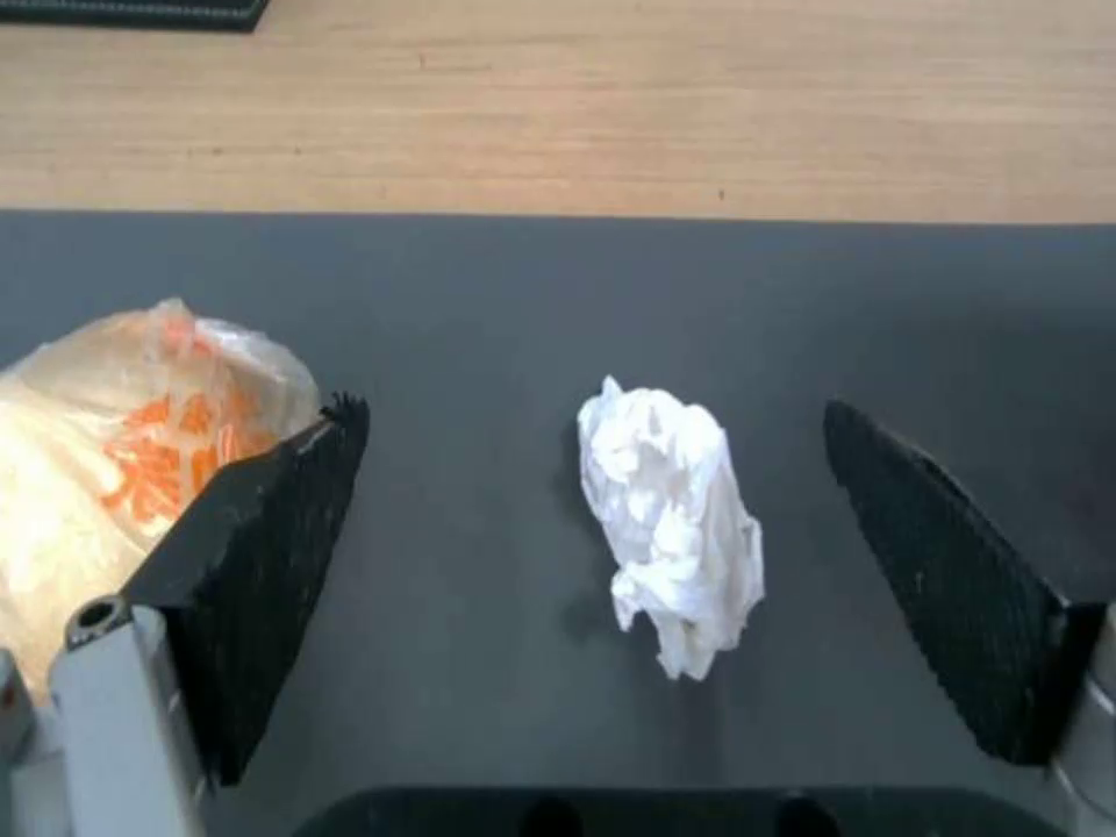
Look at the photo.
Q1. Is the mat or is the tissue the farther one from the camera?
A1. the mat

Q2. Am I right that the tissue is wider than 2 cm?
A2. yes

